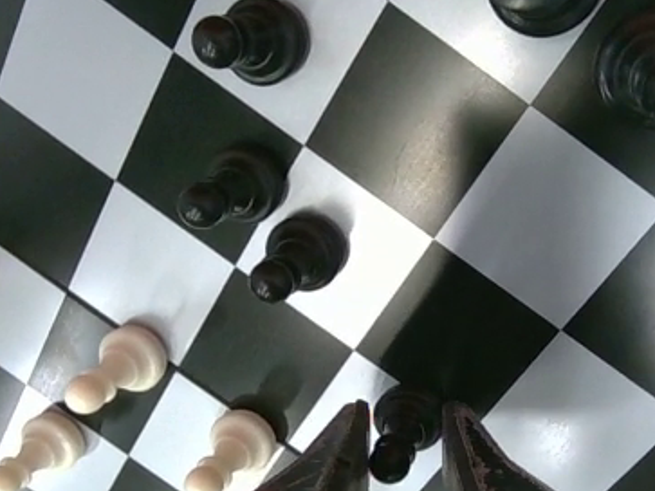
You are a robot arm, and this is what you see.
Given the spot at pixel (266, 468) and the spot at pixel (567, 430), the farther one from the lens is the spot at pixel (266, 468).
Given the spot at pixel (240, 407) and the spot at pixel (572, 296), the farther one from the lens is the spot at pixel (240, 407).
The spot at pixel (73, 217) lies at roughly 16.8 cm from the camera.
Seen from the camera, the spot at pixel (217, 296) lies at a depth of 16.2 cm.
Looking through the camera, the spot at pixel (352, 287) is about 15.0 cm away.
